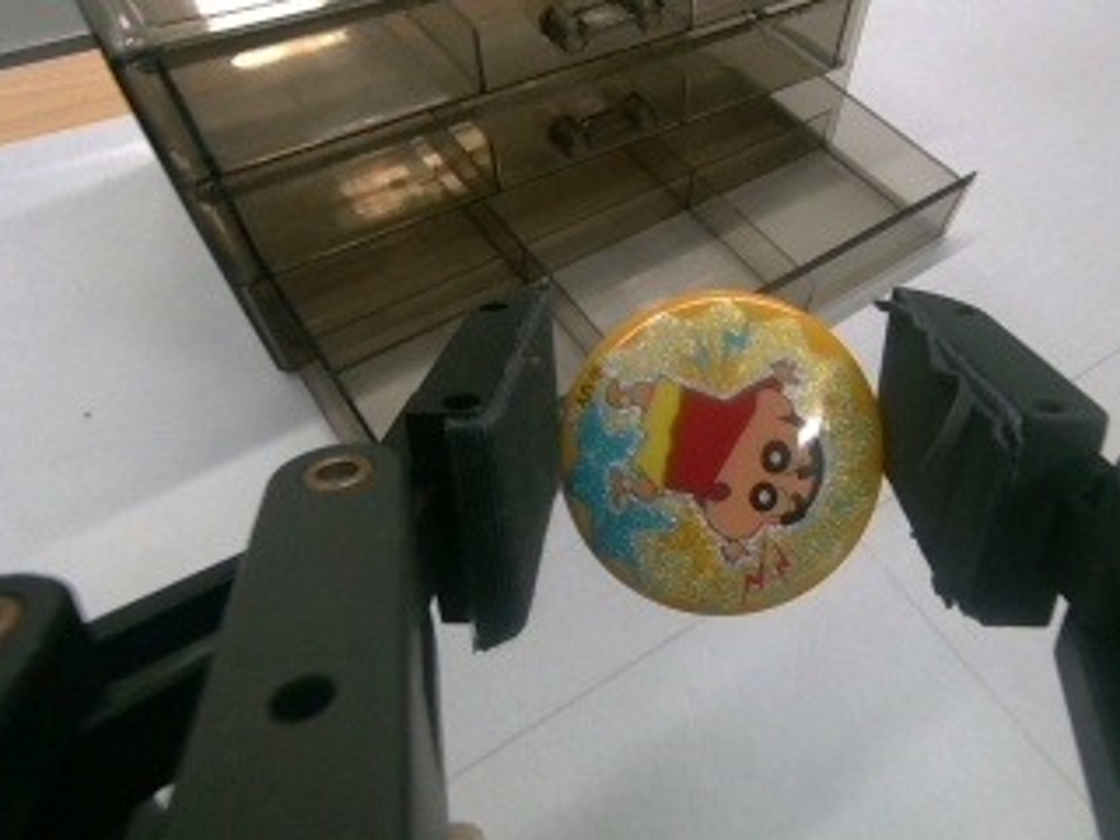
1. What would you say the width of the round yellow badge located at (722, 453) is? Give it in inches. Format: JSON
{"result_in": 1.8}
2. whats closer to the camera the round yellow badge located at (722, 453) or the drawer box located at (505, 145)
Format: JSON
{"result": "round yellow badge"}
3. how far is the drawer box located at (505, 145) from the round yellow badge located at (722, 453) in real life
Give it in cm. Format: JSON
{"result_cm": 15.8}
